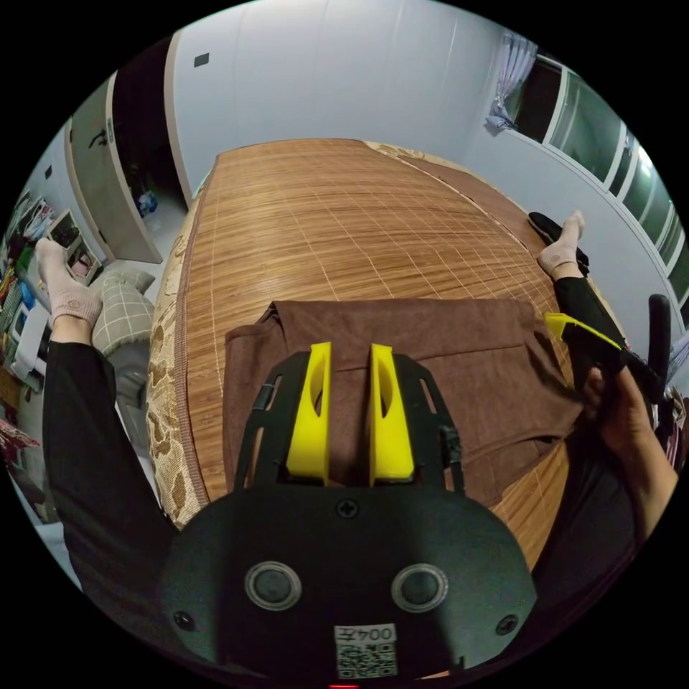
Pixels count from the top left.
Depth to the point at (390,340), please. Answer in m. 0.212 m.
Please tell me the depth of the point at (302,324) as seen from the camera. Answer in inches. 8.0 in.
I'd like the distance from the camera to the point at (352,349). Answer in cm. 20.1 cm.
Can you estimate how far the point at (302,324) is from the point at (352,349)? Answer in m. 0.056 m.
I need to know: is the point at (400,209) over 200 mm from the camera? Yep.
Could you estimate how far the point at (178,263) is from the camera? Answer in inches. 9.8 in.
